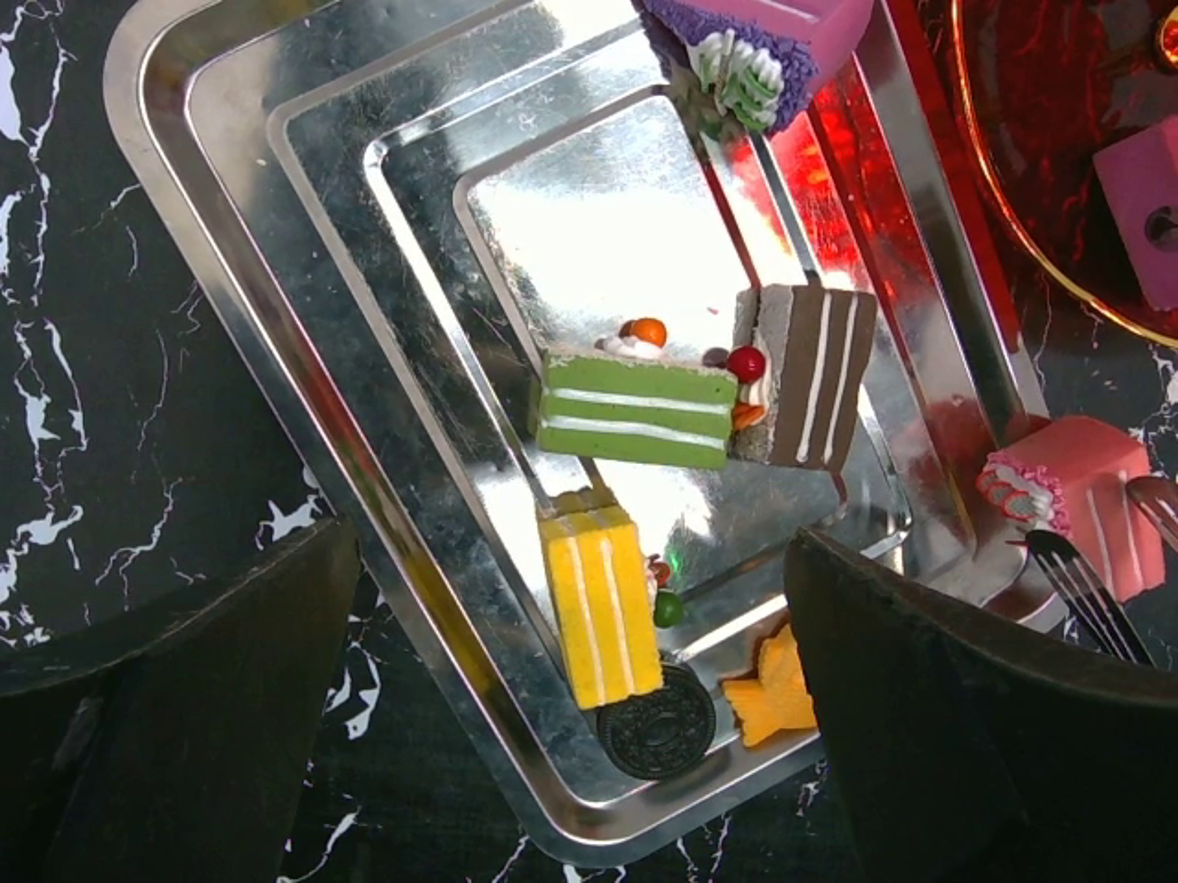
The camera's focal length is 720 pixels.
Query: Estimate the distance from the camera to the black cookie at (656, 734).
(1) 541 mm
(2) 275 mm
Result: 2
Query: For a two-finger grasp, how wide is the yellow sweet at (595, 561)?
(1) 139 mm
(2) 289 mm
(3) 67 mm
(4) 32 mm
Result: 4
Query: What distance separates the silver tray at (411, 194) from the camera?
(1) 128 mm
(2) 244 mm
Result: 2
